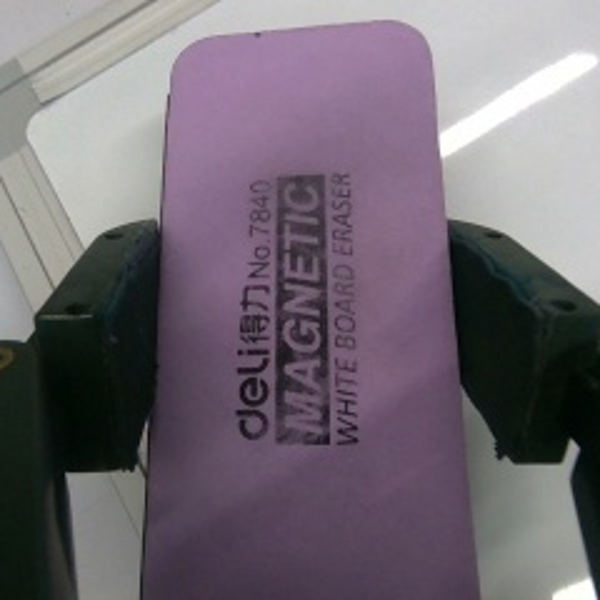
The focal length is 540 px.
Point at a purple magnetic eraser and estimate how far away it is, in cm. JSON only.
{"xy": [308, 483], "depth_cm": 8.5}
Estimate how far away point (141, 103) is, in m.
0.139
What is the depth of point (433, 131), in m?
0.100
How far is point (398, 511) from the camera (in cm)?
8.2
